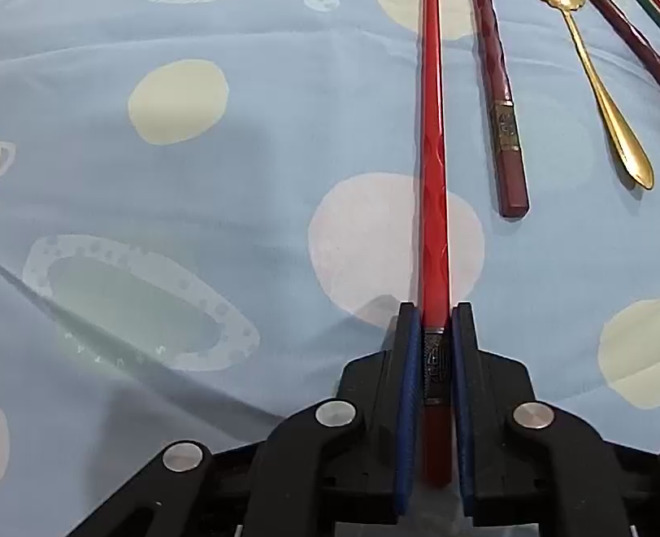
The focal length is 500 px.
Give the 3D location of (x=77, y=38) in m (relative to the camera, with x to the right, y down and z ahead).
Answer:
(-0.106, -0.084, 0.166)

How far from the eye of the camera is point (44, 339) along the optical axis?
125 millimetres

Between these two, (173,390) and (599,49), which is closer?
(173,390)

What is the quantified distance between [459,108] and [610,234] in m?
0.06

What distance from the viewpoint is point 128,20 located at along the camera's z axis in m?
0.17

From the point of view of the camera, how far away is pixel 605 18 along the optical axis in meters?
0.17

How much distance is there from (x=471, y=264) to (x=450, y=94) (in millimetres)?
61

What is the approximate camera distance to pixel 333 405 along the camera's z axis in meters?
0.08

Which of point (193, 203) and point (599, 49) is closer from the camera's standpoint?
point (193, 203)

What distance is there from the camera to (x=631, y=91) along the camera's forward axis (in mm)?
157

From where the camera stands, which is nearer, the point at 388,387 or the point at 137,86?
the point at 388,387

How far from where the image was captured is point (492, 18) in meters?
0.17

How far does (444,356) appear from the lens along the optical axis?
0.386 feet

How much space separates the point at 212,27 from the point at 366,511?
0.16 m

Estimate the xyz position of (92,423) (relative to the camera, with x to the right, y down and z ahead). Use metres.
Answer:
(-0.064, 0.042, 0.118)

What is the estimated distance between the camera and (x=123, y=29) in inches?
6.57

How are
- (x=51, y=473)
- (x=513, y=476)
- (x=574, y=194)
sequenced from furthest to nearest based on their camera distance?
1. (x=574, y=194)
2. (x=51, y=473)
3. (x=513, y=476)

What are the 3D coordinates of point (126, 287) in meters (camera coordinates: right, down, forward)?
(-0.057, 0.007, 0.131)

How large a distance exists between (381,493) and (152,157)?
119 millimetres

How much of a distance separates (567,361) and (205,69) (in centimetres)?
14.6

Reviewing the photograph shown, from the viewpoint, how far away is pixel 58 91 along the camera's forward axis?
15.7cm

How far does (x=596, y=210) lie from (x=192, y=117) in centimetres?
13.2

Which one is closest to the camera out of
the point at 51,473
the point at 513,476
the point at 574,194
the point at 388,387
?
the point at 513,476
